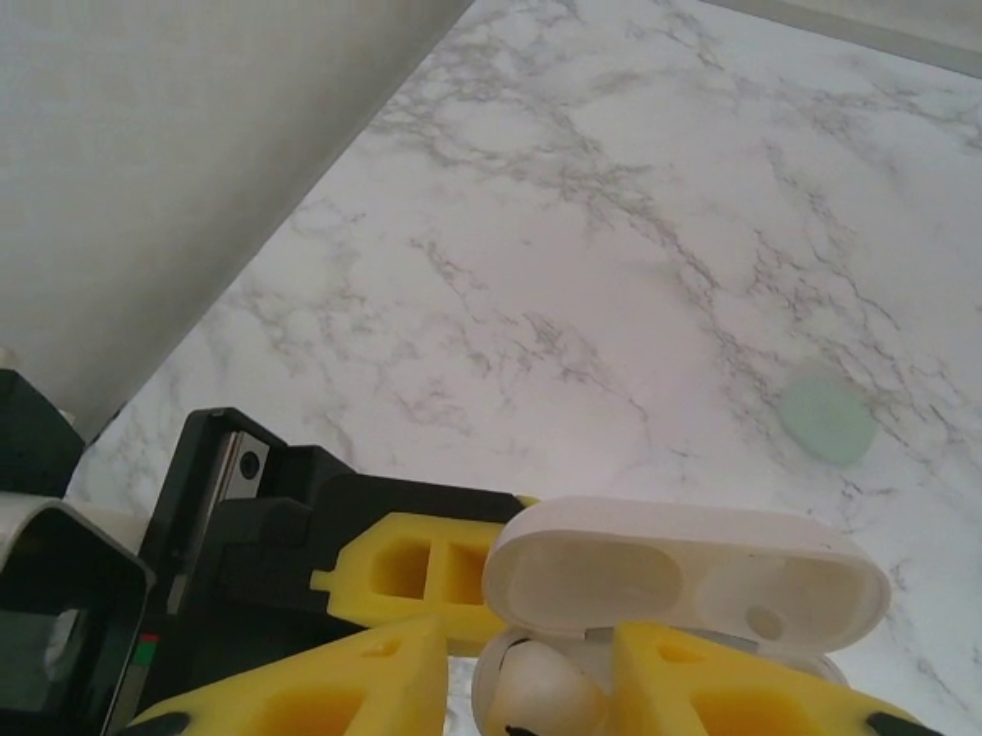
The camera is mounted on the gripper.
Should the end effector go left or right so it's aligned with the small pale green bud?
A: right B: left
A
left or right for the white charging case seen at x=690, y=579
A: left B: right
B
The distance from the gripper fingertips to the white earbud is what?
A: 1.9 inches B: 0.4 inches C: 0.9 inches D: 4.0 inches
B
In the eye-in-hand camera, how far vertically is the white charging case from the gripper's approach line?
Up 0.3 inches
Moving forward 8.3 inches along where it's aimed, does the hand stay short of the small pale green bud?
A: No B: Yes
B
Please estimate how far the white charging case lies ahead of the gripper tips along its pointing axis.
0.2 inches
